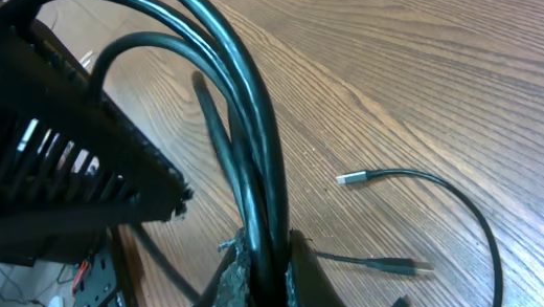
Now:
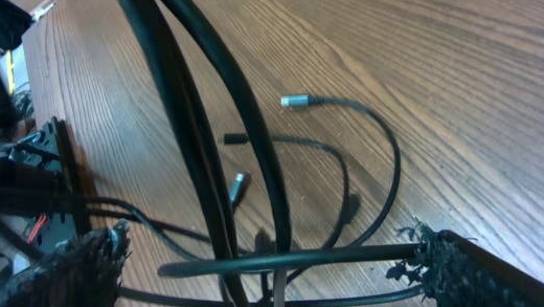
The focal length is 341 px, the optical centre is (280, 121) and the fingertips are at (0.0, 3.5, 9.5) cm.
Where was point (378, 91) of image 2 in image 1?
[397, 129]
